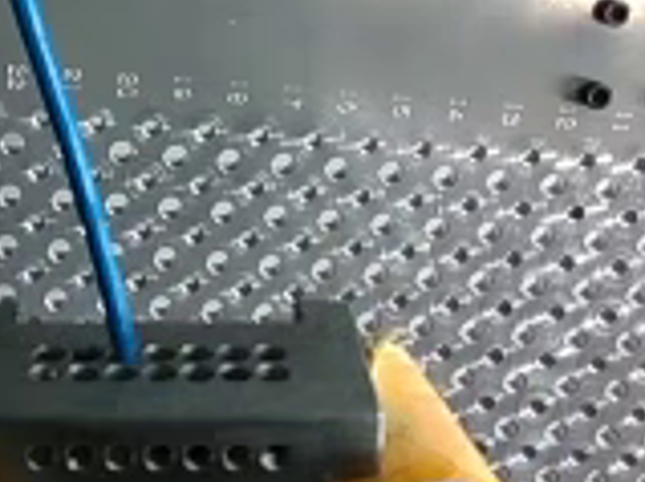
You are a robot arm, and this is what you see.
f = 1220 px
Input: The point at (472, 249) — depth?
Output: 47.3 cm
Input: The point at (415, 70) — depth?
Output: 44.7 cm
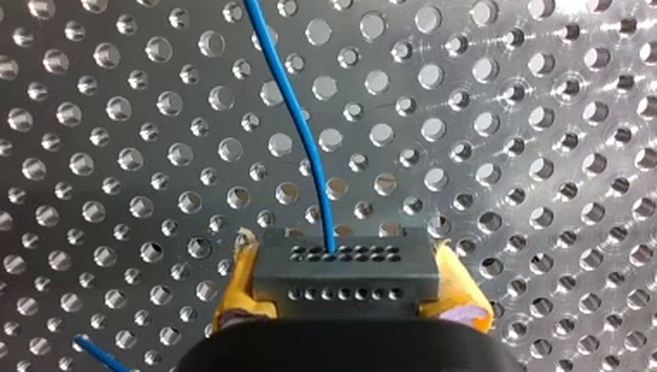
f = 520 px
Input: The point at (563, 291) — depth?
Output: 21.6 cm
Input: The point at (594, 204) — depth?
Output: 20.7 cm
